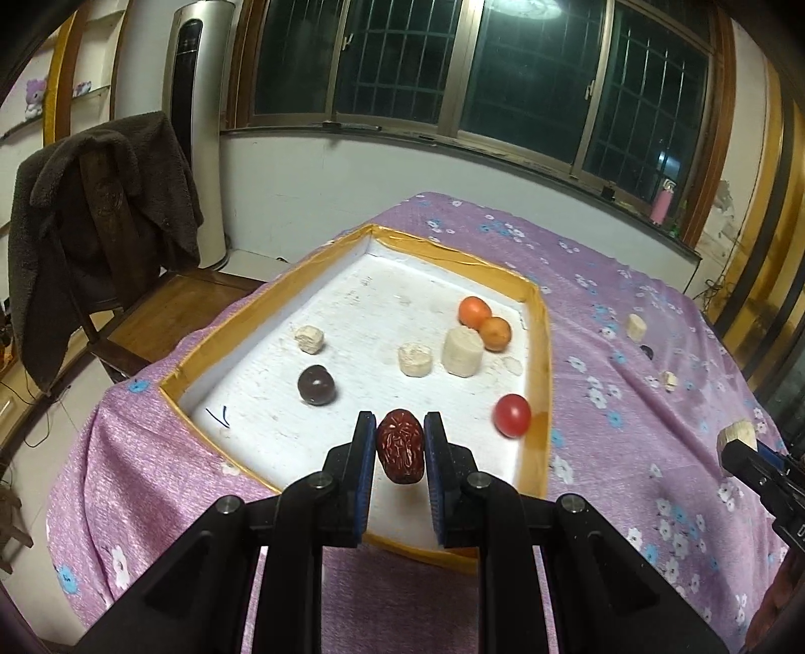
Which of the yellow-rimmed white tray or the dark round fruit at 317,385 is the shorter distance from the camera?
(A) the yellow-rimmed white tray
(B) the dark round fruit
B

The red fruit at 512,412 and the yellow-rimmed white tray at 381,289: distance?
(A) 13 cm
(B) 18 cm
B

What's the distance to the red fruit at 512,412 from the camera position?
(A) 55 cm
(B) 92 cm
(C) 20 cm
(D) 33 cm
C

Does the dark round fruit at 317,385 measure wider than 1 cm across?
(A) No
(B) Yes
B

